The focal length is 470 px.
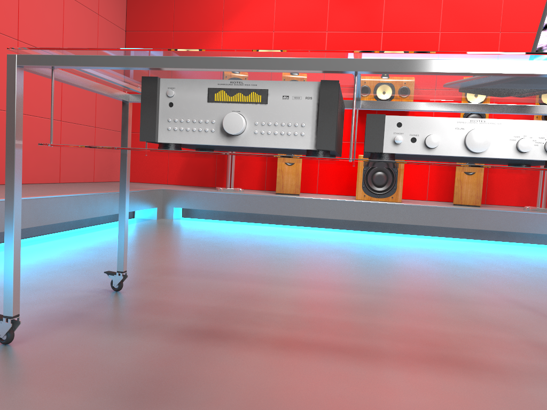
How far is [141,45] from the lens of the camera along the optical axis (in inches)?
185

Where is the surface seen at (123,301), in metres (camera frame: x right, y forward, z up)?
(-0.49, 1.53, -0.31)

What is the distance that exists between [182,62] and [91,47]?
3.63 meters

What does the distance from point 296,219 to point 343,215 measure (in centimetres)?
44

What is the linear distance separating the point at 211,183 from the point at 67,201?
2.10 metres

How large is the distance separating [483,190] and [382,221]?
1.22 m

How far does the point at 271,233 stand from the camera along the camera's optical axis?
11.2ft

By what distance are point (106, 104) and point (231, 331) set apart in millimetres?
3709

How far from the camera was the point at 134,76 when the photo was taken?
51.2 inches

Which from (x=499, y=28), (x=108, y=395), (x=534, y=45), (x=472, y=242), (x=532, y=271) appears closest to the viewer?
(x=108, y=395)

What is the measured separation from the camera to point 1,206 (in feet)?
7.05

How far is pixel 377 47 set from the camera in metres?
4.29

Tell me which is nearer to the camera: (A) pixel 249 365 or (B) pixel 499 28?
(A) pixel 249 365

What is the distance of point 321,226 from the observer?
12.8ft

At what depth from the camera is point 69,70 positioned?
127cm

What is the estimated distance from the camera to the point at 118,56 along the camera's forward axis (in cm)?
101

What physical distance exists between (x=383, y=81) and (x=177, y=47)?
385 cm

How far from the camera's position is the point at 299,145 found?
3.28ft

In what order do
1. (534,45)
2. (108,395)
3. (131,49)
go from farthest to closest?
(534,45) → (131,49) → (108,395)

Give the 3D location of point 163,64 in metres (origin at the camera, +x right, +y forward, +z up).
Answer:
(-0.23, 1.00, 0.30)

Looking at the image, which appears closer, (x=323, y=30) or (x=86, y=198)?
(x=86, y=198)

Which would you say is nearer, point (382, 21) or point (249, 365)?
point (249, 365)

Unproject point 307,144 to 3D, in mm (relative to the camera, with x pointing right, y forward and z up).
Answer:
(71, 996, 128)
